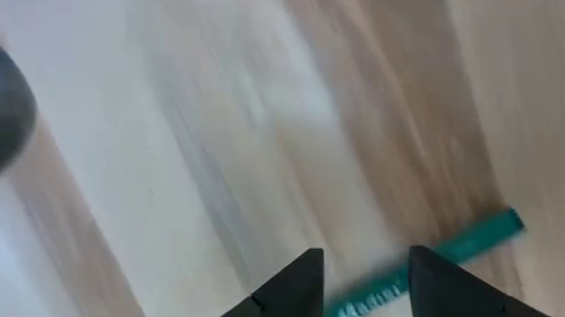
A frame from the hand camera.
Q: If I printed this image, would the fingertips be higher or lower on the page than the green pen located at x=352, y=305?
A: higher
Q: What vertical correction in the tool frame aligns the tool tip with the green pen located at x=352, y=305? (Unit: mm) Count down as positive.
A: 21
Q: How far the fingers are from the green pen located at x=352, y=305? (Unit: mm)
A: 25
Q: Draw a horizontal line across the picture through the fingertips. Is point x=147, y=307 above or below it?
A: below
